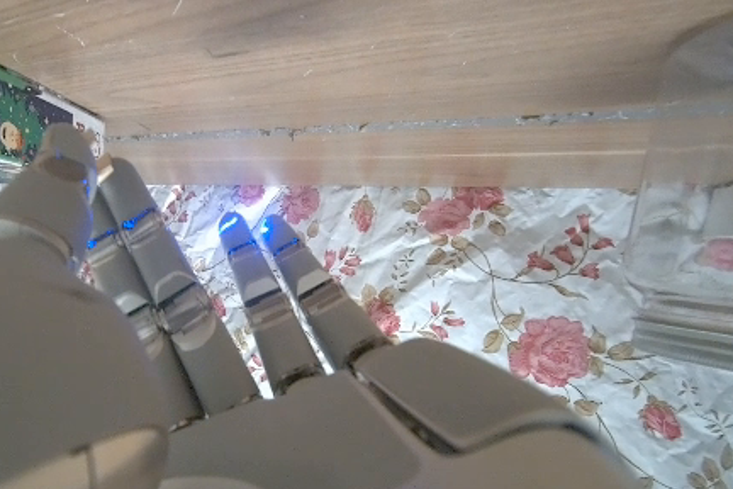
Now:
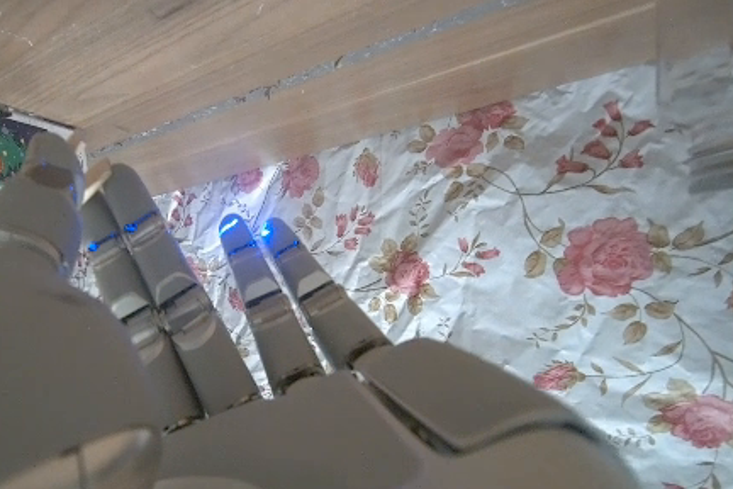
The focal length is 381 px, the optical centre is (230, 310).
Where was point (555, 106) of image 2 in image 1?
[538, 205]
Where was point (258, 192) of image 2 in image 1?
[257, 208]
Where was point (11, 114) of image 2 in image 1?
[40, 93]
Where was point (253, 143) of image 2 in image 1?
[262, 165]
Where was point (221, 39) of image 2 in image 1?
[264, 85]
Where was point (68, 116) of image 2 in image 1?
[95, 105]
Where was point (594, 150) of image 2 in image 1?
[561, 253]
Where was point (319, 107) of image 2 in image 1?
[334, 154]
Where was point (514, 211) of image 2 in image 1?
[484, 290]
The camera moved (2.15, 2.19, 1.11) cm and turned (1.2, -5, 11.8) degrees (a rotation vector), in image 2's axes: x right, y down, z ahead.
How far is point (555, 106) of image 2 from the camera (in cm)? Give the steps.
In image 1: (538, 205)
Lens distortion: small, but non-square pixels can throw off triangulation
Depth by eye ~ 43.8 cm
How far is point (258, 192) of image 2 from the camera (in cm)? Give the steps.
In image 1: (257, 208)
Lens distortion: small, but non-square pixels can throw off triangulation
Depth by eye ~ 61.6 cm
